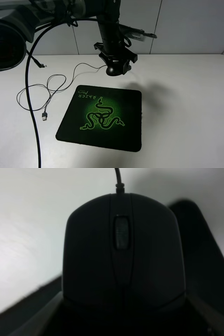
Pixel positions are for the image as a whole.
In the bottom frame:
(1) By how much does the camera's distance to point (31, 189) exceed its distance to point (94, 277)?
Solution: 10.4 cm
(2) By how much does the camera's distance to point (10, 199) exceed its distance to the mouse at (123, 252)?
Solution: 10.2 cm
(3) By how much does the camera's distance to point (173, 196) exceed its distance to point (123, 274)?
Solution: 11.8 cm
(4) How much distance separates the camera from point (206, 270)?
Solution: 22.0 cm
